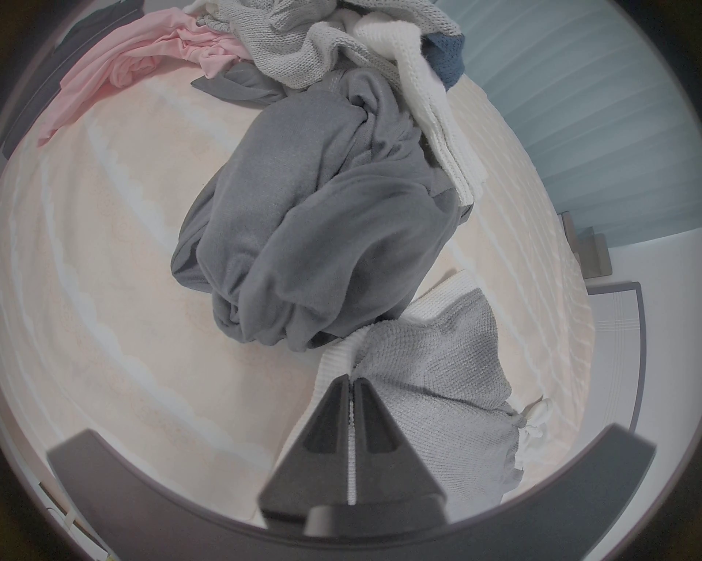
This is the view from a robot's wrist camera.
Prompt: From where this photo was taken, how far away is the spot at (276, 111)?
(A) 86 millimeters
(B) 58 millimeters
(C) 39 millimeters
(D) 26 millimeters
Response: B

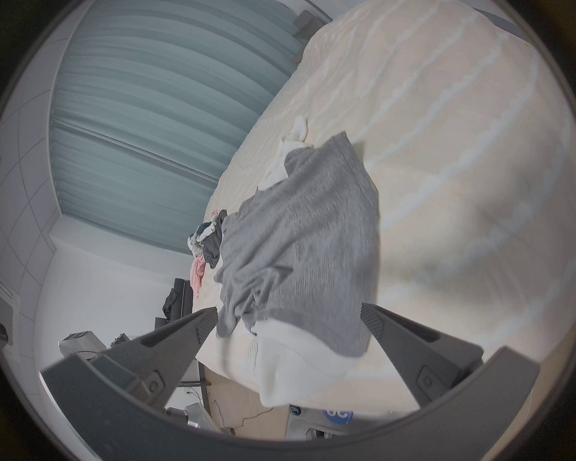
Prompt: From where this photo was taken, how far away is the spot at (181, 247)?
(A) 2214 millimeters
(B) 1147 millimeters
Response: A

